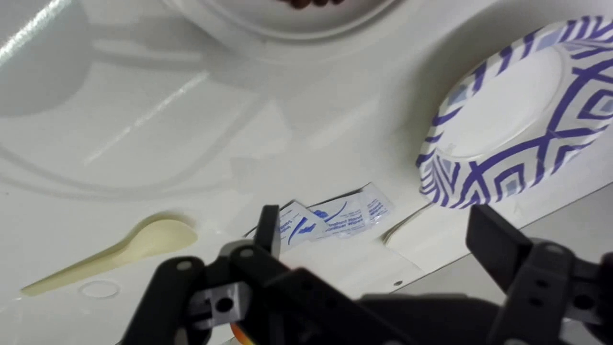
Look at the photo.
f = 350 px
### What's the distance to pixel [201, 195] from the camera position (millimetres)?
241

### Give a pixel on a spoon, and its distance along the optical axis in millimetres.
[125, 251], 259 mm

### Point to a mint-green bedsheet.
not visible

